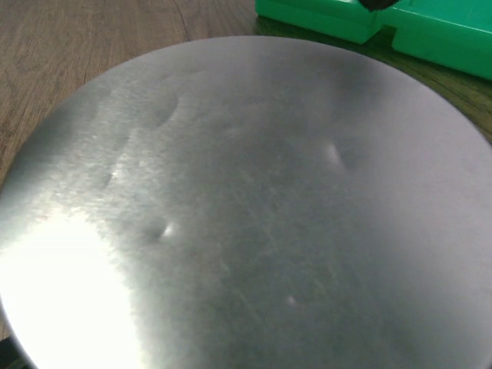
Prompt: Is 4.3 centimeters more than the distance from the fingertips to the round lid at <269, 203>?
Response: No.

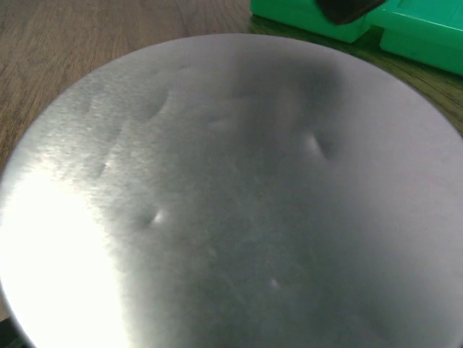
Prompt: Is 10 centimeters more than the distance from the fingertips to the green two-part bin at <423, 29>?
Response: No.

